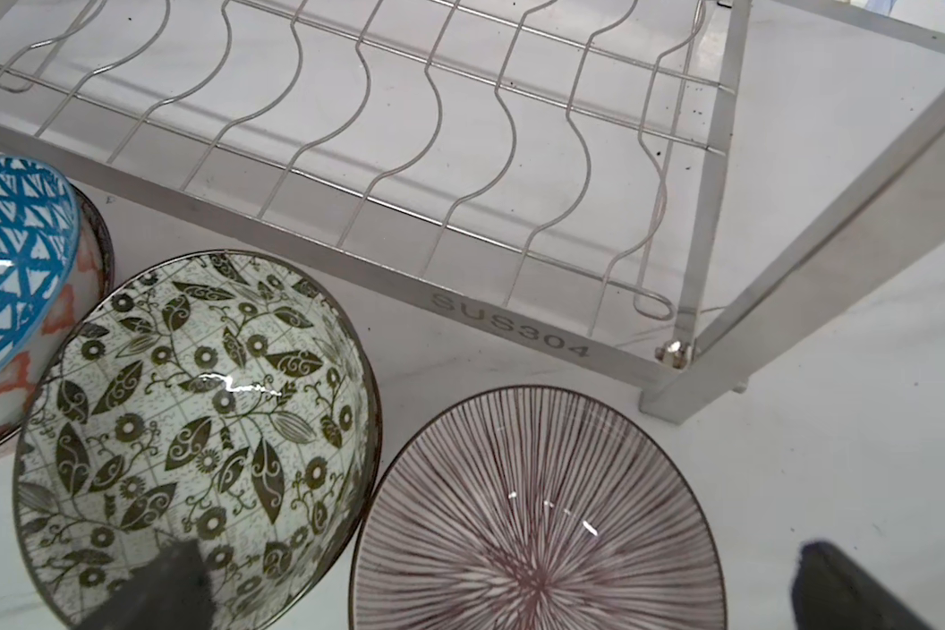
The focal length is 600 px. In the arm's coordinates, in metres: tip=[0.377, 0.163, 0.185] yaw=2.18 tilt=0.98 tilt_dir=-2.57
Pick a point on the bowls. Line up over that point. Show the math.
Bowls: pixel (199, 432)
Spot straight below the gripper: (467, 582)
Error right in the image ≈ -0.107 m
Error up in the image ≈ 0.050 m
Image right, in the arm's axes = (cos(yaw), sin(yaw)) = (cos(2.18), sin(2.18)) = (-0.572, 0.820)
Image up, in the arm's axes = (-sin(yaw), cos(yaw)) = (-0.820, -0.572)
Move = error right × image right + error up × image up = -0.107 × (-0.572, 0.820) + 0.050 × (-0.820, -0.572) = (0.020, -0.116) m
Target = tip + move = (0.377, 0.163) + (0.020, -0.116) = (0.397, 0.047) m
Distance to move = √(0.020² + (-0.116)²) = 0.118 m
Lined up before the move (within 0.02 m)? 0.118 ≥ 0.02, so no
